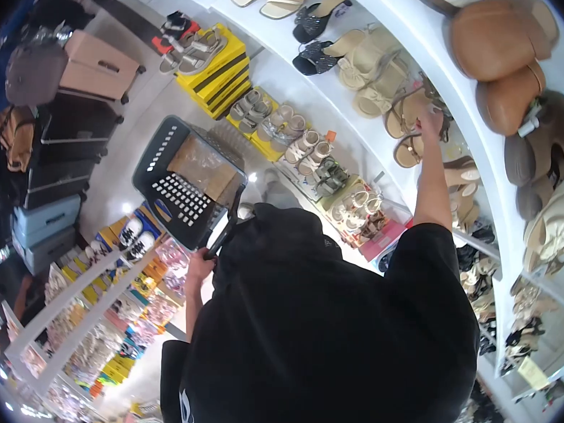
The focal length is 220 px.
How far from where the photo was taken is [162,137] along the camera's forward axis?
844 millimetres

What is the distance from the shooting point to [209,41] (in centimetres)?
63.3

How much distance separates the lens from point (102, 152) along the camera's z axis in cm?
115.1

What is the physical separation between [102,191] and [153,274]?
2.595 ft

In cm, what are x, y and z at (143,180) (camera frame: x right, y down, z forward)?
(-64.8, -14.5, 88.5)

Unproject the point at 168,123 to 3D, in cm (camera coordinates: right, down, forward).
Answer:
(-48.6, -37.6, 80.0)

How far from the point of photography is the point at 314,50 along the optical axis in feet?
1.46

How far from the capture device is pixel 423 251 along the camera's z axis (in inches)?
10.99

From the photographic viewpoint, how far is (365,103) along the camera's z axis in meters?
0.51

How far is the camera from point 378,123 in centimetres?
55.5

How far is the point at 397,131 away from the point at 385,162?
10.1 centimetres

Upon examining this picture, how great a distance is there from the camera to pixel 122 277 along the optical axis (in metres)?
0.94

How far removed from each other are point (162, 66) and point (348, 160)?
43.47 inches

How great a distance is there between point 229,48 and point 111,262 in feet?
3.97

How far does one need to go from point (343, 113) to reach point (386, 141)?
149mm

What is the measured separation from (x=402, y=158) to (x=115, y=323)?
1.86m

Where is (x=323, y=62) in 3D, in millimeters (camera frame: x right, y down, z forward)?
(104, -375, 458)

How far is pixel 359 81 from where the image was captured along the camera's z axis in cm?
45.9
